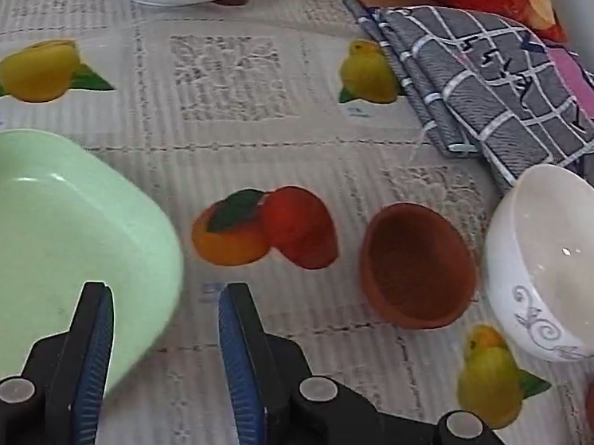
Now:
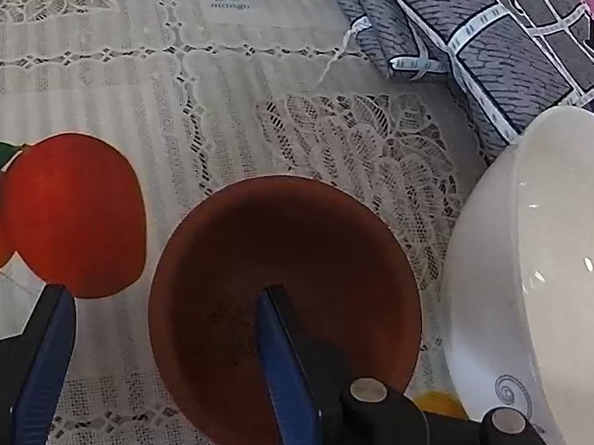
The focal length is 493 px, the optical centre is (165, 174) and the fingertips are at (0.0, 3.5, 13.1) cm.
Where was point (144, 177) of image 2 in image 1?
[331, 210]
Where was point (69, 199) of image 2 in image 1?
[296, 220]
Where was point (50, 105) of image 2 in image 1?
[276, 170]
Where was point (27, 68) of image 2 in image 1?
[258, 149]
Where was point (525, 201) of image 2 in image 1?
[522, 219]
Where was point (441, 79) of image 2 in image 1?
[476, 156]
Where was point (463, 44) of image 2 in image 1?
[488, 135]
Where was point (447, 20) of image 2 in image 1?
[479, 122]
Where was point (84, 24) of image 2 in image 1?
[282, 124]
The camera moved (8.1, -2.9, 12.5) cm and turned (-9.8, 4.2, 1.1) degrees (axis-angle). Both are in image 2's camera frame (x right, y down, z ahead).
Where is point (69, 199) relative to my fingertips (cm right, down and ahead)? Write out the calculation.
Same point in image 1: (296, 220)
Lens distortion: small
With the camera's turn undone = (296, 220) rotated by (9.8, -4.2, -1.1) degrees = (258, 133)
Parallax in x = 258 − 69 = 189 px
Pixels from centre = 258 − 165 = 93 px
Depth = (focal length × move right − pixels from centre × move ahead) / parallax = (493 × 8.1 − 93 × 12.5) / 189 = (3993.3 − 1162.5) / 189 = 2830.8 / 189 = 15.0 cm
Right of the camera = (x − centre x) × depth / focal length = (69 − 165) × 15.0 / 493 = -2.9 cm
Down from the camera = (y − centre y) × depth / focal length = (199 − 174) × 15.0 / 493 = 0.8 cm
From the fingertips = (right, down, depth) − fingertips = (-2.9, 0.8, 15.0) − (0.0, 3.5, 13.1) = (-2.9, -2.7, 1.9) cm
Would closing now pinch that exact spot? no
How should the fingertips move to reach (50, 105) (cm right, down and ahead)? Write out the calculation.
Same point in image 1: (276, 170)
Lens distortion: small
With the camera's turn undone = (276, 170) rotated by (9.8, -4.2, -1.1) degrees = (239, 84)
Parallax in x = 239 − 50 = 189 px
Pixels from centre = 239 − 165 = 74 px
Depth = (focal length × move right − pixels from centre × move ahead) / parallax = (493 × 8.1 − 74 × 12.5) / 189 = (3993.3 − 925) / 189 = 3068.3 / 189 = 16.2 cm
Right of the camera = (x − centre x) × depth / focal length = (50 − 165) × 16.2 / 493 = -3.8 cm
Down from the camera = (y − centre y) × depth / focal length = (105 − 174) × 16.2 / 493 = -2.3 cm
From the fingertips = (right, down, depth) − fingertips = (-3.8, -2.3, 16.2) − (0.0, 3.5, 13.1) = (-3.8, -5.8, 3.1) cm
Would closing now pinch that exact spot? no
